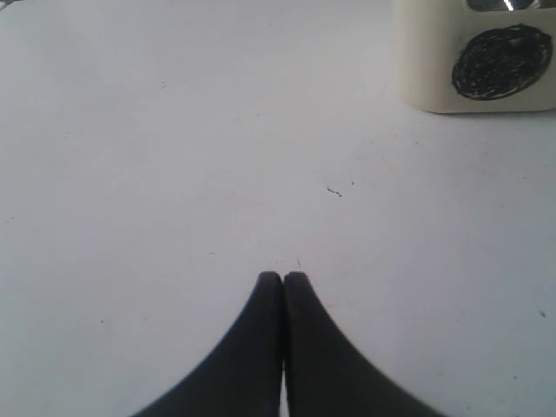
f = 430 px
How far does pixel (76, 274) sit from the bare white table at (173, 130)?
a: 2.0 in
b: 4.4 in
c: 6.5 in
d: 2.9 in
c

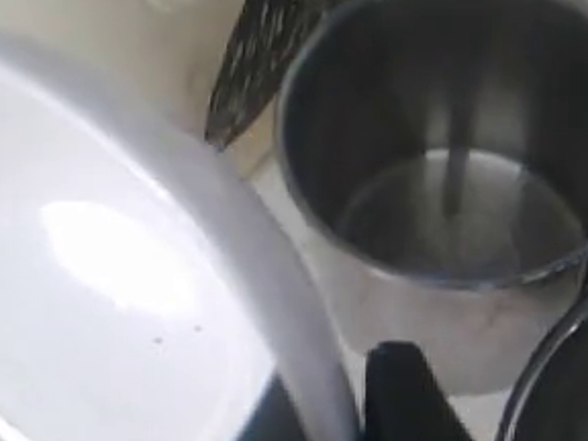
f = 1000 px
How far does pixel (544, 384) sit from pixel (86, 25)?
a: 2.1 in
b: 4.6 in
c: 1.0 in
b

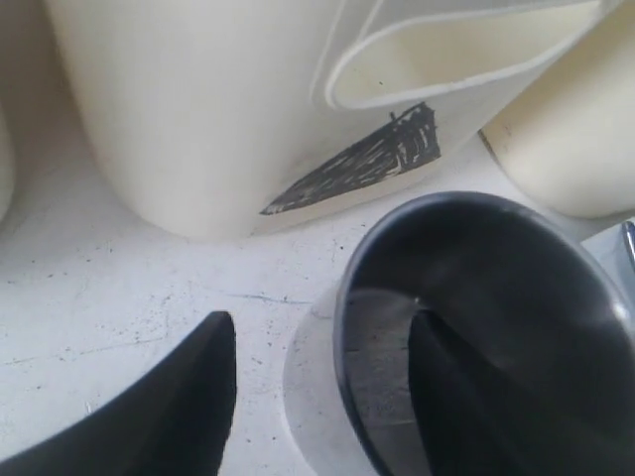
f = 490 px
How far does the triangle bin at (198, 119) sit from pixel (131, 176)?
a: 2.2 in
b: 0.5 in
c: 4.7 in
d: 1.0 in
a

